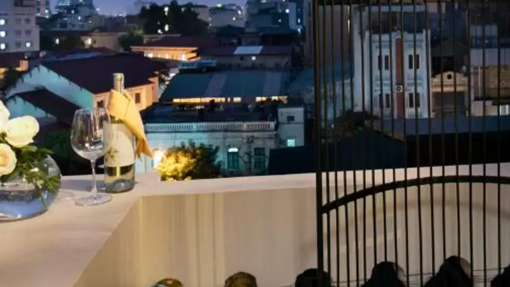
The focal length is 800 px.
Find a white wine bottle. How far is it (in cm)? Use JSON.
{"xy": [120, 151], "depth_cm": 187.8}
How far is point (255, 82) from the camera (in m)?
2.252
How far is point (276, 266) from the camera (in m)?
1.930
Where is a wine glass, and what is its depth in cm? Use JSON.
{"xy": [90, 146], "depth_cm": 184.9}
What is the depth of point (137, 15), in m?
2.402
